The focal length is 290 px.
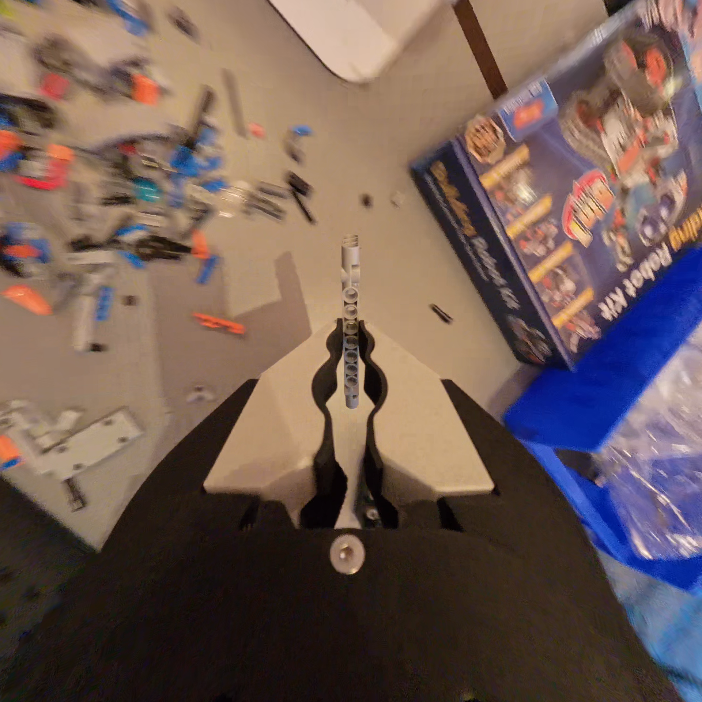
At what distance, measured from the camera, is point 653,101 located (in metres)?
0.264

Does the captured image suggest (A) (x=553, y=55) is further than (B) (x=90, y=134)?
Yes

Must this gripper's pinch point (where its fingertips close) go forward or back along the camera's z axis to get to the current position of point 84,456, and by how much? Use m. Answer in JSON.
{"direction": "forward", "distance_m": 0.058}

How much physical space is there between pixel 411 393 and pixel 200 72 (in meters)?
0.286

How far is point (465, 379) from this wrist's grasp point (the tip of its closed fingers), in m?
0.199

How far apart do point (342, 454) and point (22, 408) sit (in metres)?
0.237

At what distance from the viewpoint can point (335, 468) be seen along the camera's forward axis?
0.273 metres

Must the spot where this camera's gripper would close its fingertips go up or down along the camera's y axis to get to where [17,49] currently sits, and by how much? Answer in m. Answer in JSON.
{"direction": "up", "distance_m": 0.176}

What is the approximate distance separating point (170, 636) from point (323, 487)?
0.130ft

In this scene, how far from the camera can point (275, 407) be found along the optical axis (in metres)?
0.083

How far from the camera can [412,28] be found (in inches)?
10.09

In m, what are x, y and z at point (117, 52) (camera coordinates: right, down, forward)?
(-0.157, -0.200, 0.198)

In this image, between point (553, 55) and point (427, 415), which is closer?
point (427, 415)

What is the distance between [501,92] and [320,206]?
0.725ft

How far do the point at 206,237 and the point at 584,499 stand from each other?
42.5cm

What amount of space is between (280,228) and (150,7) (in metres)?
0.166

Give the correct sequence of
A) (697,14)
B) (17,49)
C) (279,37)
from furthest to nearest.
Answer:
(697,14)
(279,37)
(17,49)

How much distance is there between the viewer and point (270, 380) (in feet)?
0.306

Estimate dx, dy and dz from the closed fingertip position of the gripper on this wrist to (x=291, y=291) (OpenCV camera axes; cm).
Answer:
(-5.1, -3.6, 9.7)

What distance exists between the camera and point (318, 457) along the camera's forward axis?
70 mm

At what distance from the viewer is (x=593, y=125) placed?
0.247 meters

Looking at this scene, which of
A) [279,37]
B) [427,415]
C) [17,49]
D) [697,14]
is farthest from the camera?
[697,14]

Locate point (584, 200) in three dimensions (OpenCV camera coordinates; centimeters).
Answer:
(19.9, -12.8, 25.1)

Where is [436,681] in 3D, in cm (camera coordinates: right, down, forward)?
(1.1, 4.2, 3.8)

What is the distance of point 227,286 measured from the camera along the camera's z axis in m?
0.235

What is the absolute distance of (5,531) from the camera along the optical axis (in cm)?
19.2

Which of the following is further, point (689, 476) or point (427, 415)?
point (689, 476)
